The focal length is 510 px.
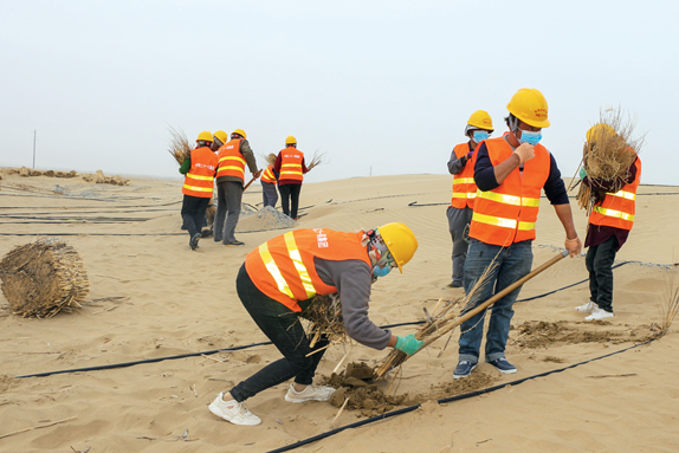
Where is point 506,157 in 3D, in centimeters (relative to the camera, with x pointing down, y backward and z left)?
(-45, -339, -110)

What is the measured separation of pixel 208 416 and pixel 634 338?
338cm

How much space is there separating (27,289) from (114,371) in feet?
5.87

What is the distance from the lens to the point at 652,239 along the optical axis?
31.8ft

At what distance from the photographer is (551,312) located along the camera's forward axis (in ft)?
18.0

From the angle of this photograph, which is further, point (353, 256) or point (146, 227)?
point (146, 227)

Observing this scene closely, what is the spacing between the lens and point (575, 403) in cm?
307

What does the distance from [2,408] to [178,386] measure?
102 centimetres

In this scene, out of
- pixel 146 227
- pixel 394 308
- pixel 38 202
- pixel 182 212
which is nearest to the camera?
pixel 394 308

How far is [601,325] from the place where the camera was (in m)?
4.80

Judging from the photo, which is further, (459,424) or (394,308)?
(394,308)

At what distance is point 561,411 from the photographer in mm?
2982

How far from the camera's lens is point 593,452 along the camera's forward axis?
253 centimetres

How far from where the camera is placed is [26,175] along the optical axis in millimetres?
26798

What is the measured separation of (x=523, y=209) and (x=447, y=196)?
12.9 meters

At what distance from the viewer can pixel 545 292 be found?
6382mm

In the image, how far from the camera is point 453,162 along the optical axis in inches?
240

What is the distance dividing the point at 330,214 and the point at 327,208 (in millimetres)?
1342

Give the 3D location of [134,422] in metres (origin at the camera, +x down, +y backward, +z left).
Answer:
(1.15, -3.00, 1.21)

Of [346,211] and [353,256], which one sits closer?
[353,256]

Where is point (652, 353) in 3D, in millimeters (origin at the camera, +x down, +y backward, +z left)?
(944, -3826, -2333)

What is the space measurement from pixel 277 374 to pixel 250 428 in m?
0.34

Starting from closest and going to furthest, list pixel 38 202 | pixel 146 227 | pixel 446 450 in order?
pixel 446 450, pixel 146 227, pixel 38 202
